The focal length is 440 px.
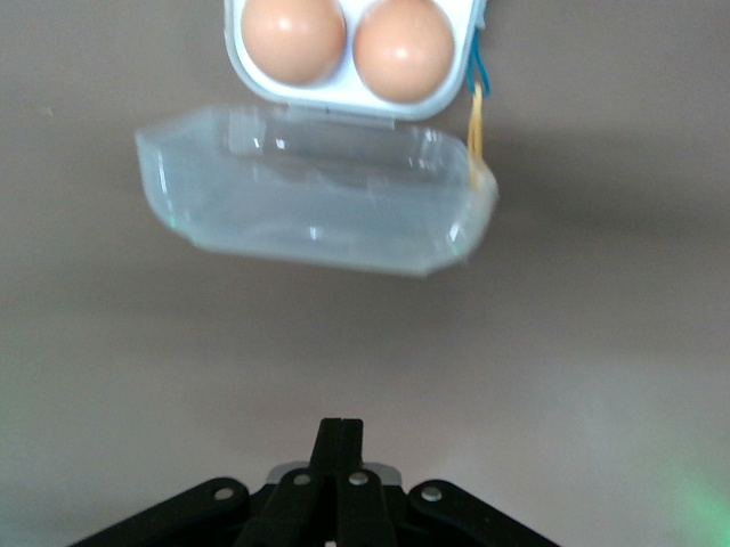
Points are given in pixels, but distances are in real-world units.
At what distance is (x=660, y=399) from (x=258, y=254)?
31.3cm

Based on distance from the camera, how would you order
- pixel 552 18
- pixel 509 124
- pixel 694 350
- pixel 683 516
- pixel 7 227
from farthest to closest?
pixel 683 516 → pixel 694 350 → pixel 7 227 → pixel 509 124 → pixel 552 18

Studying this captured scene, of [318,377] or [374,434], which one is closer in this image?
[318,377]

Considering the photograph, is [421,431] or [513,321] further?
[421,431]

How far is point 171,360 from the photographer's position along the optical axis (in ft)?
1.038

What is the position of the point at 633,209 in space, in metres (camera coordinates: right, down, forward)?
(0.151, -0.040, 0.251)

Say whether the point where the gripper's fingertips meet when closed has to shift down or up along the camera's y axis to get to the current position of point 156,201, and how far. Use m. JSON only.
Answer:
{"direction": "up", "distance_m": 0.088}

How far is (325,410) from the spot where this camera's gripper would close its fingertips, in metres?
0.184

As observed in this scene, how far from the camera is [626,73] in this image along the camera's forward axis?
0.700 ft

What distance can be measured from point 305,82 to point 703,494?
1.556 ft

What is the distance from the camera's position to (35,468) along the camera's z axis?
0.385 meters

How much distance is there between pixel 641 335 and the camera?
11.74 inches

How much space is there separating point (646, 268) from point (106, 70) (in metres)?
0.321

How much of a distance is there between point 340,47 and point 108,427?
0.341m

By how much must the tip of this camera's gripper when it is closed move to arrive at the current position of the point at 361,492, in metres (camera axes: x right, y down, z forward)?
(0.008, -0.008, -0.053)

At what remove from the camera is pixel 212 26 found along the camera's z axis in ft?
0.677

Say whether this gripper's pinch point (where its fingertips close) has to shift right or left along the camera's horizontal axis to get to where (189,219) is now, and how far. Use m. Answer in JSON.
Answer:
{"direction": "left", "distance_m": 0.051}

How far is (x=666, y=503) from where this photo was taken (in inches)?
15.79

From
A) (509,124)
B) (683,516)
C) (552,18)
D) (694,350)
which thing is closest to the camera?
(552,18)

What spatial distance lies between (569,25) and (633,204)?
0.345 feet

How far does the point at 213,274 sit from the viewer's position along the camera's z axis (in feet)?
0.912

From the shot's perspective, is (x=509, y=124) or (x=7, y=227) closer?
(x=509, y=124)

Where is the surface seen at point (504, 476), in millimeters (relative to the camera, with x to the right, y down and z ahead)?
(119, 173, 383)

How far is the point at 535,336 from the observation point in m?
0.301

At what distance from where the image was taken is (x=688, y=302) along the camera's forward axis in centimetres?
28.4

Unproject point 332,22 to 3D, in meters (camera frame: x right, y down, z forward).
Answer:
(-0.014, -0.101, 0.173)

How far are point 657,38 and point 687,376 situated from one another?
235mm
